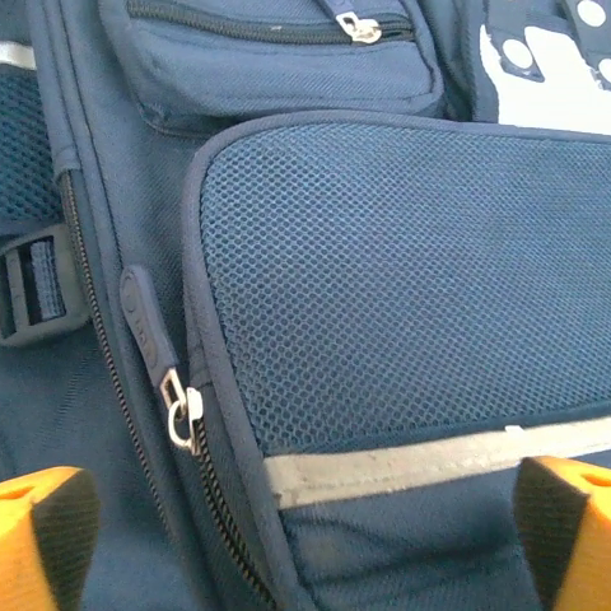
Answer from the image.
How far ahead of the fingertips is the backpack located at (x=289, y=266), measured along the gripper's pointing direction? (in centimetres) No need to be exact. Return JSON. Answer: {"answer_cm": 3}
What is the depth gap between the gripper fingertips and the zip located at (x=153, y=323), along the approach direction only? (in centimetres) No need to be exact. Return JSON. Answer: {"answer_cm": 3}
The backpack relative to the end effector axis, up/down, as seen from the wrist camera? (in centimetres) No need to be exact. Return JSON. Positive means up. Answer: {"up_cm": 3}
